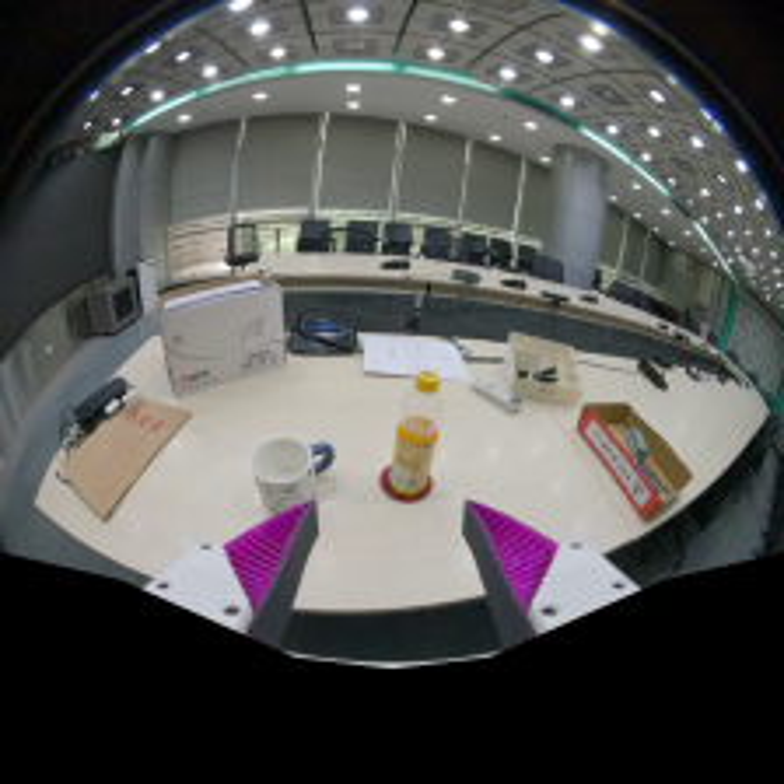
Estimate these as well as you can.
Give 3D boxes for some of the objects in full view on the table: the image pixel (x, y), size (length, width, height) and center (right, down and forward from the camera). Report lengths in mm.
- white mug: [285, 470]; [136, 105, 83]; [-147, 127, 449] mm

